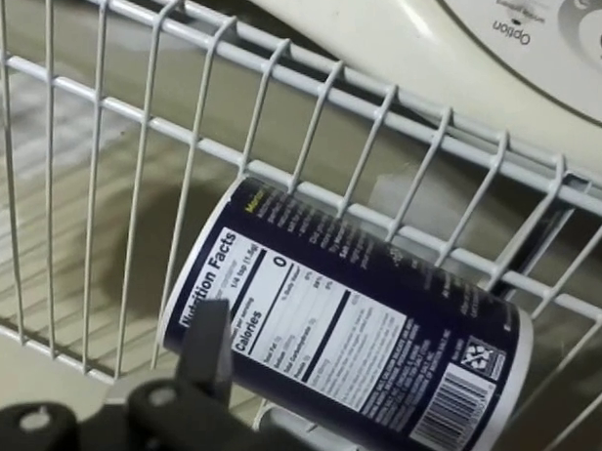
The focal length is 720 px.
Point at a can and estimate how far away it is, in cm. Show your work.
Position in the image: (378, 344)
Edges: (190, 251), (510, 411)
Span in pixels = sqrt((510 - 190)^2 + (411 - 251)^2) = 358 px
Physical span ≈ 13.6 cm
Distance = focal length * physical span / span in pixels = 720 * 13.6 / 358 = 27.4 cm
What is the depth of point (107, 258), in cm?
42.1
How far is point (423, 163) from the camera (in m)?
0.30
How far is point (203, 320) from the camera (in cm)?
14.4
